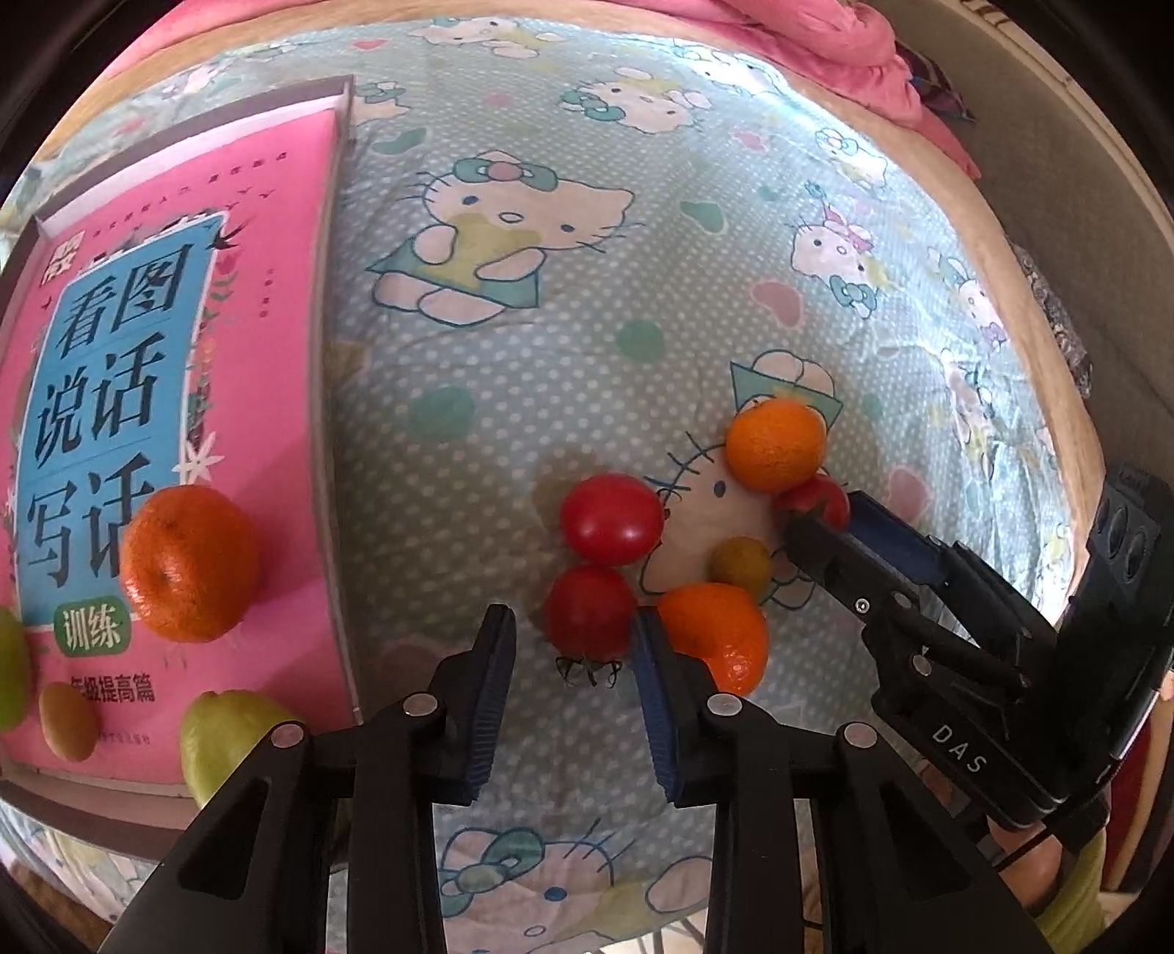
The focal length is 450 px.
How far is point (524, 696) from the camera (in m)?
0.13
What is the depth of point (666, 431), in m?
0.16
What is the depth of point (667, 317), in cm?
17.2
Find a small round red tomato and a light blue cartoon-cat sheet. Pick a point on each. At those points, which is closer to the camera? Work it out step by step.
Small round red tomato: at (613, 521), depth ≈ 12.8 cm
Light blue cartoon-cat sheet: at (593, 243), depth ≈ 17.1 cm
Depths: 12.8 < 17.1
Closer: small round red tomato
